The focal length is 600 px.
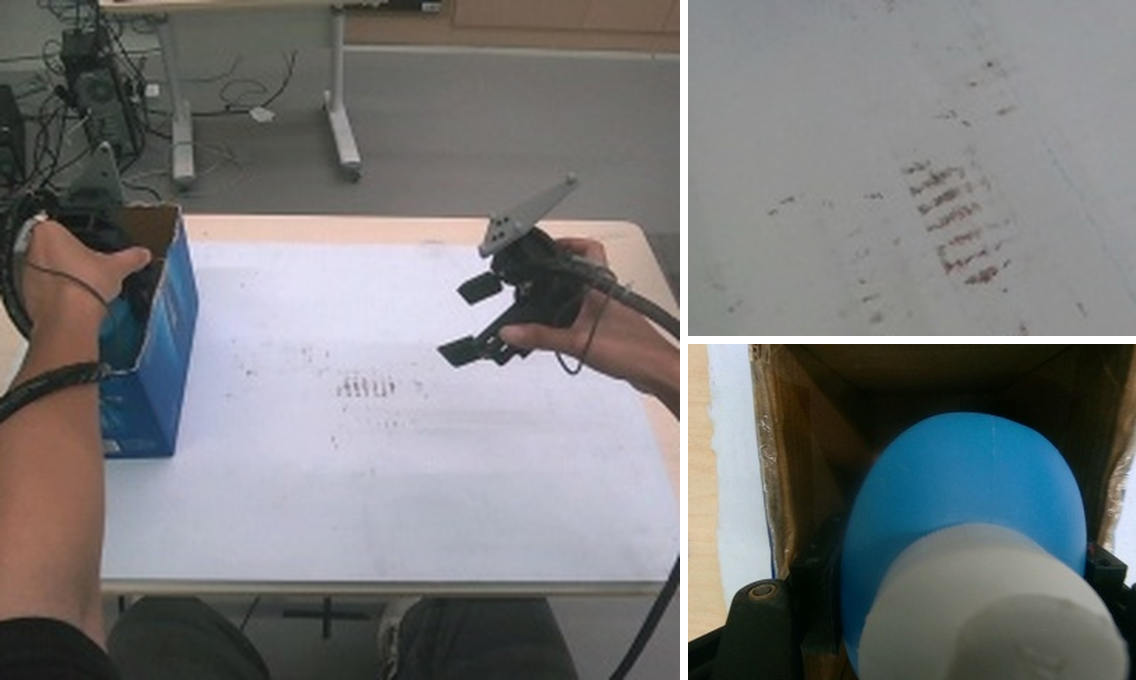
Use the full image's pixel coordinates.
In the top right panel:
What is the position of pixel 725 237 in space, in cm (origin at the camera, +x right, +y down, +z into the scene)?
(-9.4, 3.5, 29.3)

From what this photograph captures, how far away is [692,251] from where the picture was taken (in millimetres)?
288

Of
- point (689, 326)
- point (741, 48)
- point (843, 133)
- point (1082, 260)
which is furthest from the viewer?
point (741, 48)

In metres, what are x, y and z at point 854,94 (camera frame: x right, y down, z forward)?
(-0.033, -0.040, 0.336)

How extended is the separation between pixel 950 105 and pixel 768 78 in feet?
0.340

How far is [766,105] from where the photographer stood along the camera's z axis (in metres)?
0.331

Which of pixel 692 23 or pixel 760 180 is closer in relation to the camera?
pixel 760 180

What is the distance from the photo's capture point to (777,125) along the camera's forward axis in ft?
1.067

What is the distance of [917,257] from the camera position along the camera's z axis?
0.291m

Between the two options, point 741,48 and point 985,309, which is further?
point 741,48

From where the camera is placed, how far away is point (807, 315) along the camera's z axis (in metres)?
0.275

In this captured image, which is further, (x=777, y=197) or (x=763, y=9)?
(x=763, y=9)

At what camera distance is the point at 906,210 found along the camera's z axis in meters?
0.303

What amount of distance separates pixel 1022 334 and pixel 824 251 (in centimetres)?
10.2

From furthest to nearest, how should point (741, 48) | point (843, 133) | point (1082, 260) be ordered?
point (741, 48) > point (843, 133) > point (1082, 260)

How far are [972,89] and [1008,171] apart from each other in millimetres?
54

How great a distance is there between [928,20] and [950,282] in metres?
0.161

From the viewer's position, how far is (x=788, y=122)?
1.070 feet

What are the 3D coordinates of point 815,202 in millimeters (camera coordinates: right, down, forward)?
(-50, 18, 304)

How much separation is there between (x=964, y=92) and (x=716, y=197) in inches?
5.73

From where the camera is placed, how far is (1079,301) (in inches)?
11.17

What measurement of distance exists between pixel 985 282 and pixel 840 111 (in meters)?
0.122

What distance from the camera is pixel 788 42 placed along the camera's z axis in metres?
0.352
